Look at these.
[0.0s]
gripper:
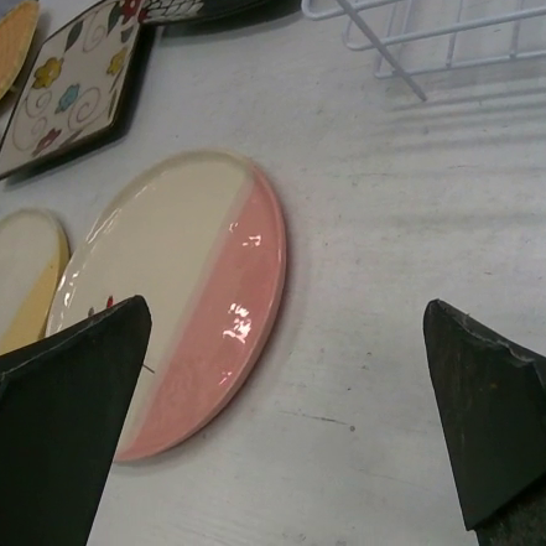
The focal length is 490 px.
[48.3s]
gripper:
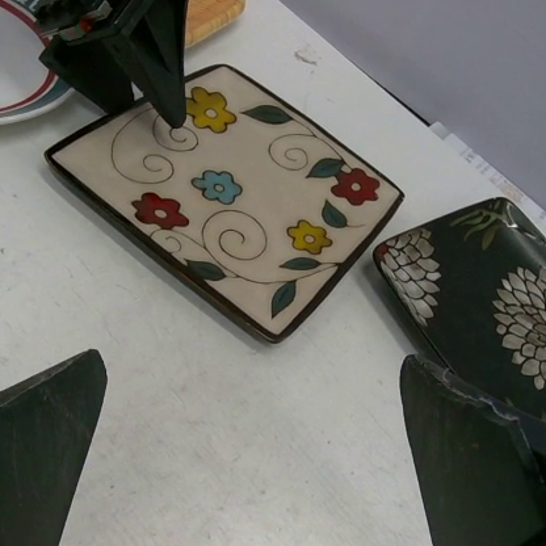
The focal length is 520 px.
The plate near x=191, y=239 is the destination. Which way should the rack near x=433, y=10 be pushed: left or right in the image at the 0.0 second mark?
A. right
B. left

B.

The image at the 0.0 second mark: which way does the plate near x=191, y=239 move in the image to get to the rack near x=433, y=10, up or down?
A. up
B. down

A.

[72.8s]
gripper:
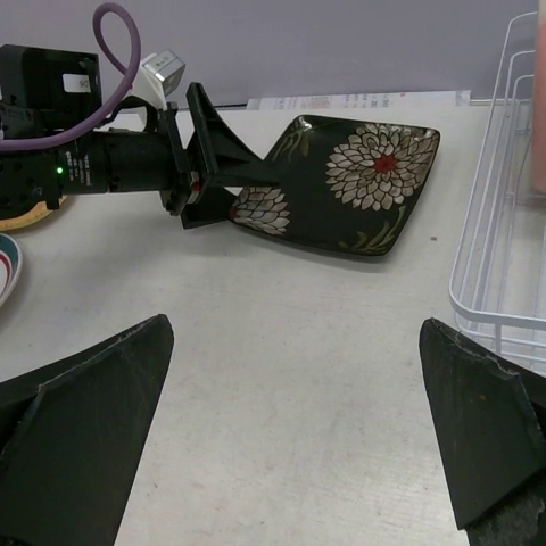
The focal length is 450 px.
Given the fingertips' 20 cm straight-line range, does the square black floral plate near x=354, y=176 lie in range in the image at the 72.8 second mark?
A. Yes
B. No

B.

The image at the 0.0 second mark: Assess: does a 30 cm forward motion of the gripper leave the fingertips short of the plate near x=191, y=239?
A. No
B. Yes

A.

